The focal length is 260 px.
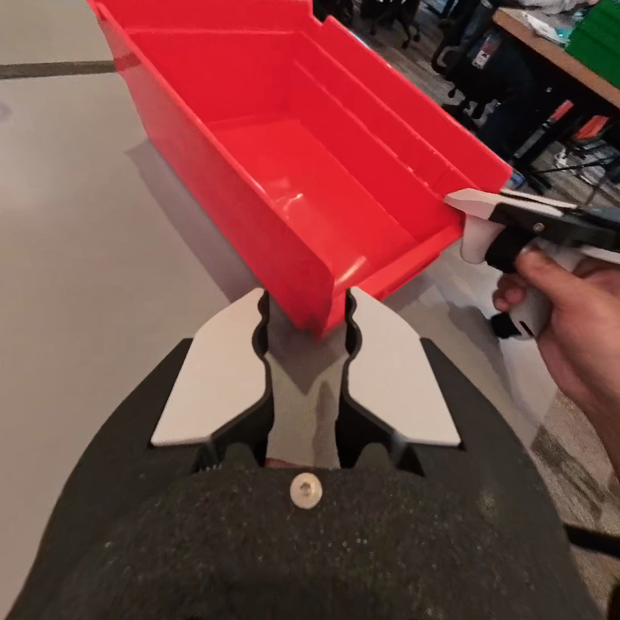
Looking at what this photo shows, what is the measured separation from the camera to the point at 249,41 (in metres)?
0.268

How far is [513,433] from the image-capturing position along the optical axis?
0.205 ft

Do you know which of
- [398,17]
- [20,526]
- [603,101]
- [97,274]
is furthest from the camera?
[398,17]

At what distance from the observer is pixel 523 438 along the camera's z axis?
0.224m

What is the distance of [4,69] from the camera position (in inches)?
10.30

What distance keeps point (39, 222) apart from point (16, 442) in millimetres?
159

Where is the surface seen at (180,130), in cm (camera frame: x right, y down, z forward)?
(-8.7, -12.0, 17.4)

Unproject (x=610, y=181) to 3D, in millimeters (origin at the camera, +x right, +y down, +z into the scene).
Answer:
(2829, -1210, 2452)

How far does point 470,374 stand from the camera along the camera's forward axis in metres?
0.240

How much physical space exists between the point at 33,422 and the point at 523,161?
271.9 centimetres

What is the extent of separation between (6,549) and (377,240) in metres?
0.334

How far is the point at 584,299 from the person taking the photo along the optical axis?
0.583 feet

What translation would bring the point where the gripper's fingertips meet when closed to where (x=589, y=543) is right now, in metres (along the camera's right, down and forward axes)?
(0.423, 0.362, 0.250)

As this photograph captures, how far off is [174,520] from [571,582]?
0.066m

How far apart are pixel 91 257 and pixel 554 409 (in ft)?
5.228

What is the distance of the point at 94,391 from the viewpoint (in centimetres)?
16.2

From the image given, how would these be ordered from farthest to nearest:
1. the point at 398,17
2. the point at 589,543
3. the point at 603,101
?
the point at 398,17
the point at 603,101
the point at 589,543

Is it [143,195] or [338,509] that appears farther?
[143,195]

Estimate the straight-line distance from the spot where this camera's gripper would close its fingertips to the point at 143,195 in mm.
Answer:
201

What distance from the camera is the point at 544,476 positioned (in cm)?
97.0

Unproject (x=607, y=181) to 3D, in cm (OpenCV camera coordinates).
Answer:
(278.8, -120.2, 243.5)

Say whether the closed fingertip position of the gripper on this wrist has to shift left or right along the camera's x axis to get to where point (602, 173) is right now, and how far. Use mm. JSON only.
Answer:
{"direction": "right", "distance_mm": 2745}

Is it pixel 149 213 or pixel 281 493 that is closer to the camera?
pixel 281 493

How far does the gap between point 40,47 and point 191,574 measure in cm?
50.2

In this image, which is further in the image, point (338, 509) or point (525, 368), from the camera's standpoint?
point (525, 368)

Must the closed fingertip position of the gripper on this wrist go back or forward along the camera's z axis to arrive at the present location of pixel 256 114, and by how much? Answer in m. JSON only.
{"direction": "forward", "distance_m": 0.186}

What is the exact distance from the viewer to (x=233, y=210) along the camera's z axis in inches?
7.00
